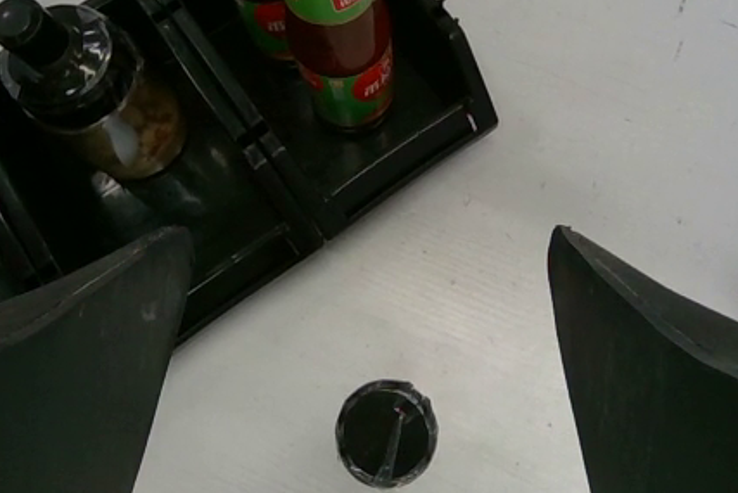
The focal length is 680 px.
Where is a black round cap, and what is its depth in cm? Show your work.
Pixel: (386, 433)
Edge pixels: (386, 381), (386, 486)
Span in the image = 486 - 381 = 105 px
Physical span: about 4.0 cm
Depth = focal length * physical span / span in the image = 680 * 4.0 / 105 = 25.9 cm
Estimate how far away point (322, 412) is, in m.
0.37
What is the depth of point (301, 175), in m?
0.35
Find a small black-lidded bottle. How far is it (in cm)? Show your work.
Pixel: (75, 71)
Edge pixels: (40, 127), (128, 39)
Span in the image = sqrt((128 - 40)^2 + (127 - 39)^2) = 124 px
Physical span: about 6.1 cm
Depth = focal length * physical span / span in the image = 680 * 6.1 / 124 = 33.5 cm
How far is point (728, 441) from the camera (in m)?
0.07
